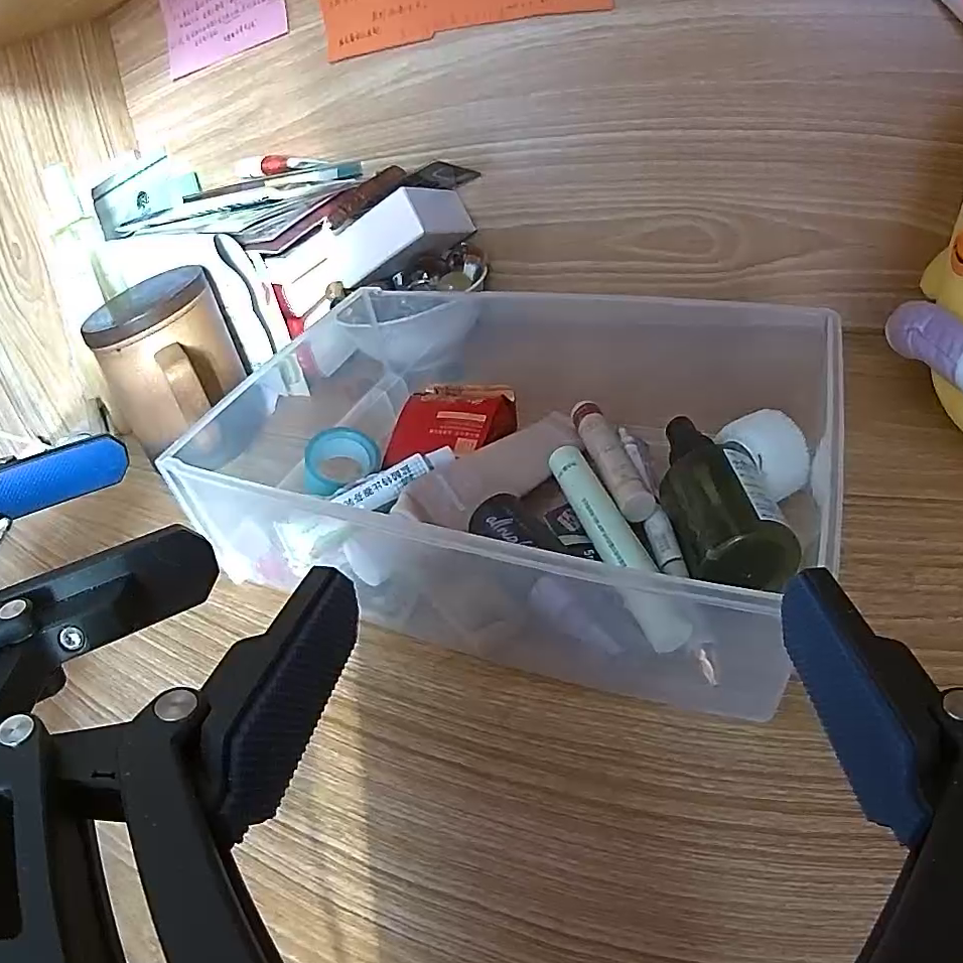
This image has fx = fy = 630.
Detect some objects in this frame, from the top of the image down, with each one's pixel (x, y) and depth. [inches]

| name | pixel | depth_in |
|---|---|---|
| brown mug | [163, 347] | 11.7 |
| red box | [462, 418] | 11.8 |
| blue tape roll | [345, 442] | 11.8 |
| clear plastic bin | [238, 474] | 10.5 |
| white tube | [380, 490] | 10.1 |
| dark green bottle | [729, 529] | 8.0 |
| white tube | [664, 545] | 9.2 |
| white tube | [667, 630] | 6.4 |

